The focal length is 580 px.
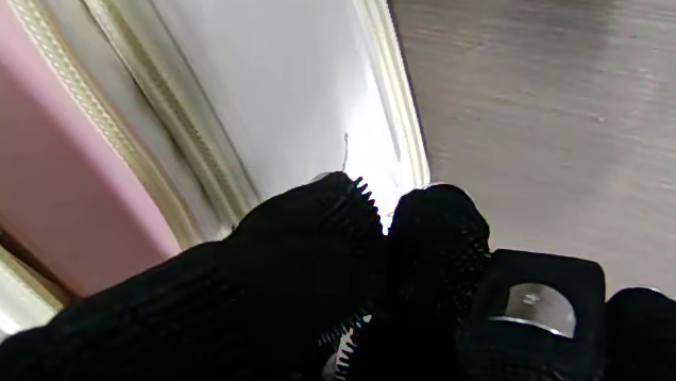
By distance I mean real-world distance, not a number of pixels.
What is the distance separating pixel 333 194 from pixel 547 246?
0.544 feet

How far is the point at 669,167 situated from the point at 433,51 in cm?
8.1

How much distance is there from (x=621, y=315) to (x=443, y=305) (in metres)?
0.03

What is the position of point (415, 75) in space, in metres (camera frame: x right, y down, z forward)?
(0.026, -0.038, 0.195)

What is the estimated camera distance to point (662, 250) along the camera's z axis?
211 millimetres

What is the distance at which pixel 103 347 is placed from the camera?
64 millimetres

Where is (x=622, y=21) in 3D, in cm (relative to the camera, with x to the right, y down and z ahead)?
(7.2, -4.3, 15.1)

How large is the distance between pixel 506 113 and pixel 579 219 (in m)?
0.06

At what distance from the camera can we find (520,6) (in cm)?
16.0

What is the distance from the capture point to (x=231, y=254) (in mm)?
81

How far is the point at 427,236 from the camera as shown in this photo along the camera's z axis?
4.10 inches

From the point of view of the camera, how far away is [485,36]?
0.565ft

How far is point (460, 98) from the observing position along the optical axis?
195 mm

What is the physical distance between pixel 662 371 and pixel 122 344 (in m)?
0.08

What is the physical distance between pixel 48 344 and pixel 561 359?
71 mm

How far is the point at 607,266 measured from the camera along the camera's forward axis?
23.2 centimetres

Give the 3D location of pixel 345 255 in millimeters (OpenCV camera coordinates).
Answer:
(1, 10, 91)

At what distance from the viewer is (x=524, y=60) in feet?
0.57
